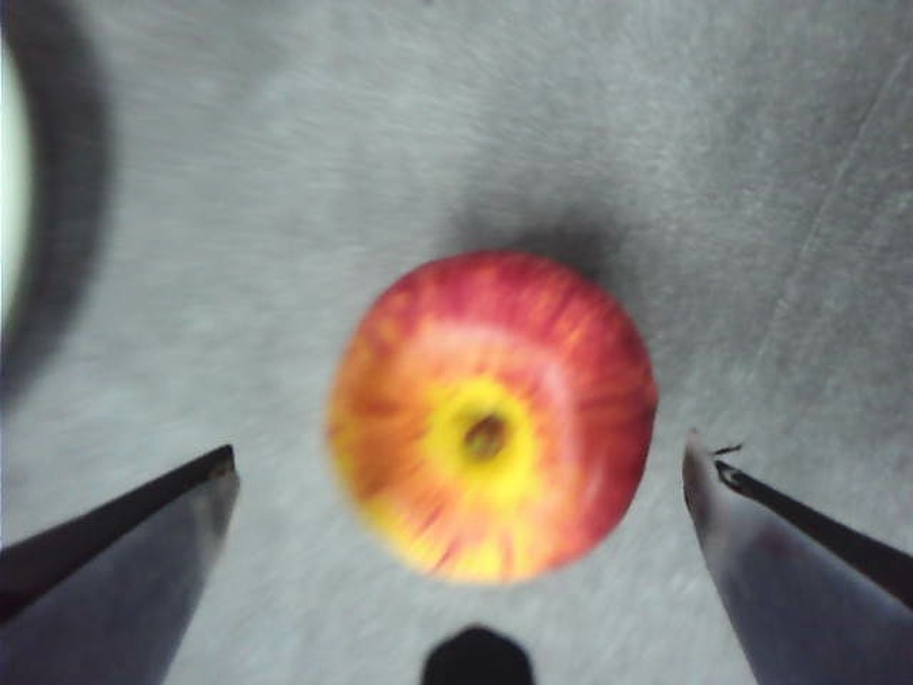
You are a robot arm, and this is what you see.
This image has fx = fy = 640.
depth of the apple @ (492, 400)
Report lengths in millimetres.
I'd say 127 mm.
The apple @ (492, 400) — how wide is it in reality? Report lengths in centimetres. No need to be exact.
Around 7 cm across.
